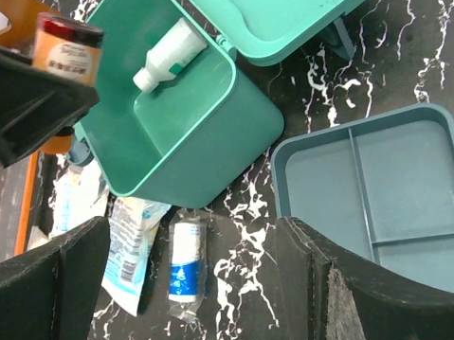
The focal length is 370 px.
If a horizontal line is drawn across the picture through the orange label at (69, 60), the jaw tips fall below it.
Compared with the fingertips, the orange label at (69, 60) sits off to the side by 9 centimeters left.
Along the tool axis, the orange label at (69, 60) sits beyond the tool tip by 14 centimeters.
